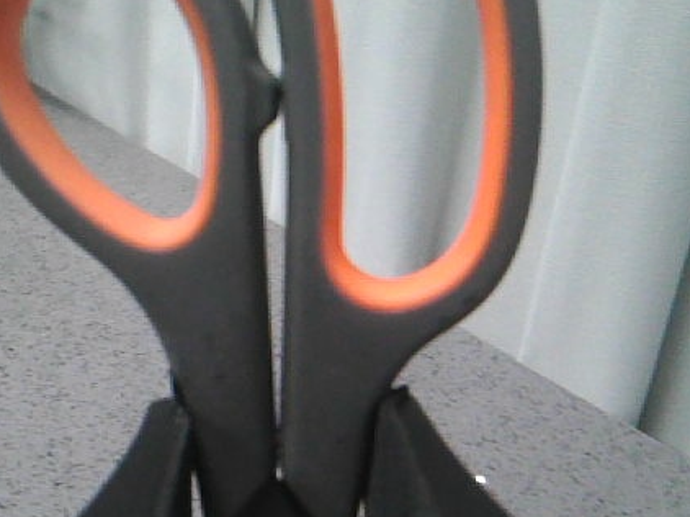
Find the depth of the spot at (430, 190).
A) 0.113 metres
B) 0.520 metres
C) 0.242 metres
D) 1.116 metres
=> B
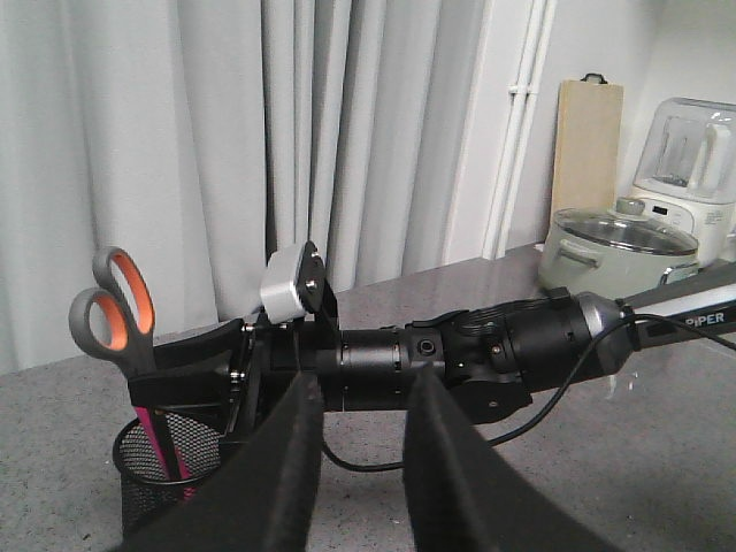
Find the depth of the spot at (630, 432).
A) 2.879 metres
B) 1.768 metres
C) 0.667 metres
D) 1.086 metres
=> C
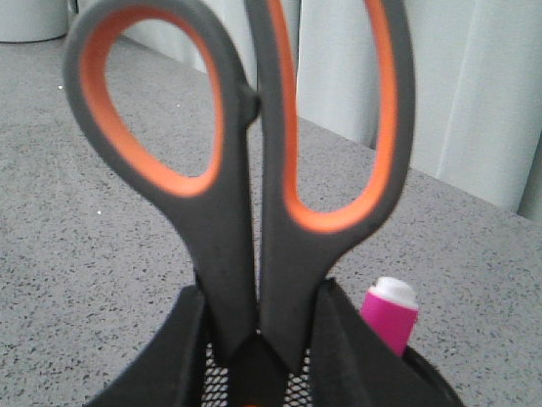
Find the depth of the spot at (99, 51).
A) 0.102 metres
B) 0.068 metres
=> A
